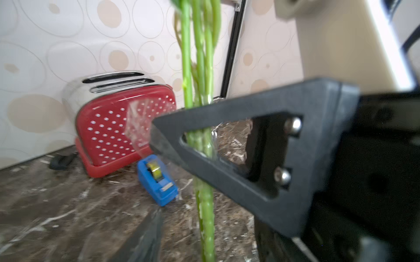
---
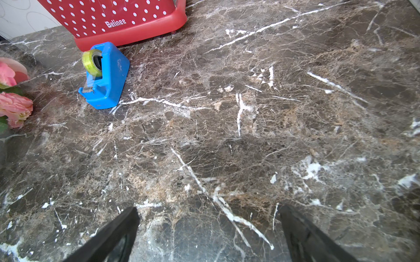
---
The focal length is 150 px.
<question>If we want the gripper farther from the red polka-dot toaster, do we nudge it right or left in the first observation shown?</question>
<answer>right</answer>
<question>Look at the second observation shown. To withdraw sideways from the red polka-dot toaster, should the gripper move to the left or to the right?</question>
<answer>right</answer>
